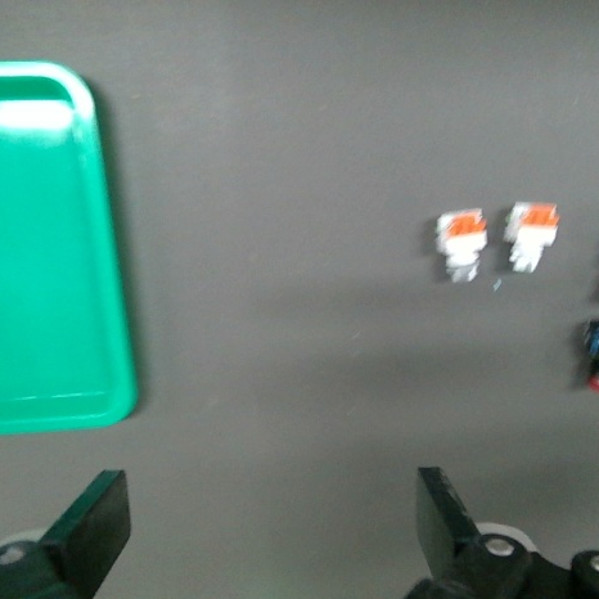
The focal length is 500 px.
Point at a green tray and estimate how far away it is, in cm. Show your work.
Location: (9, 328)
Opposite edges: (8, 62), (13, 432)
Size in the image = sqrt((13 - 8)^2 + (432 - 62)^2) = 370 px
Actual size ≈ 33.5 cm
Depth = focal length * actual size / size in the image = 500 * 33.5 / 370 = 45.3 cm
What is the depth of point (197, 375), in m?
0.51
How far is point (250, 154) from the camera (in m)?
0.46
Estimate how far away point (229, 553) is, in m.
0.58
